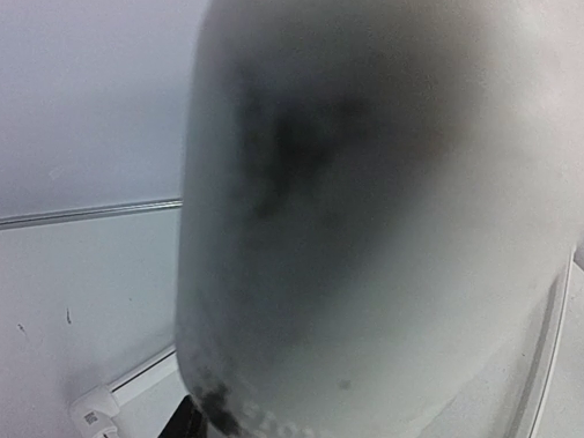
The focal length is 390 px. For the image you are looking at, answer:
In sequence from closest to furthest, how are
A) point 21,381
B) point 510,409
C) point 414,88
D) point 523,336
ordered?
point 414,88 → point 21,381 → point 510,409 → point 523,336

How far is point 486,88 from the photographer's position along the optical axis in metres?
0.04

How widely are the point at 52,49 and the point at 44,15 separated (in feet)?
0.16

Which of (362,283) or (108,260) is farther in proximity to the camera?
(108,260)

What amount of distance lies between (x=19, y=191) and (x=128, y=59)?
0.901 ft

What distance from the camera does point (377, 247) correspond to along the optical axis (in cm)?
4.4

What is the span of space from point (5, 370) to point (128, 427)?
0.527 feet

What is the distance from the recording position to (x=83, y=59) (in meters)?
0.45

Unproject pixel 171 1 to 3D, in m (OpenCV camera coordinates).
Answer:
(-0.159, -0.294, 0.459)

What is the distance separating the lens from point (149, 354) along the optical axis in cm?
40.8

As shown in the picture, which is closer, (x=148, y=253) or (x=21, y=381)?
(x=21, y=381)

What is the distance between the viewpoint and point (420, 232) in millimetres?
43

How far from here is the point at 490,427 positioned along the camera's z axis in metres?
0.40

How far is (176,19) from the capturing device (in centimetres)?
47.8

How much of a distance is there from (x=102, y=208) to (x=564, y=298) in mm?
853

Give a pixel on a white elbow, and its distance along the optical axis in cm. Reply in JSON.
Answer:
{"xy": [392, 193], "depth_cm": 4.2}

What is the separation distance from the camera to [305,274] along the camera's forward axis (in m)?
0.05

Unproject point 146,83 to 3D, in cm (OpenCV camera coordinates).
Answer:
(-20.9, -19.6, 51.9)
